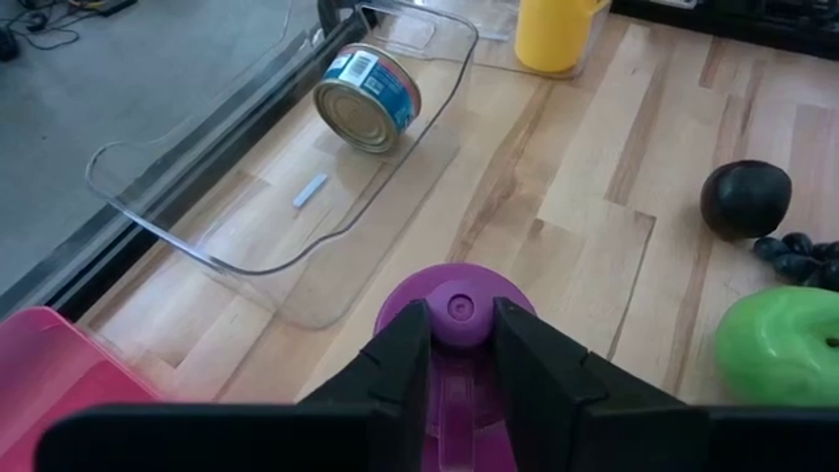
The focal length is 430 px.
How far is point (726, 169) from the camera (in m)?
0.311
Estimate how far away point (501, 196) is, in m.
0.362
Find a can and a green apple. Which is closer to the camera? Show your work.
Can: pixel (369, 100), depth ≈ 33.0 cm
Green apple: pixel (776, 342), depth ≈ 22.3 cm
Depths: 22.3 < 33.0
Closer: green apple
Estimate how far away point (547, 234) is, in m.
0.339
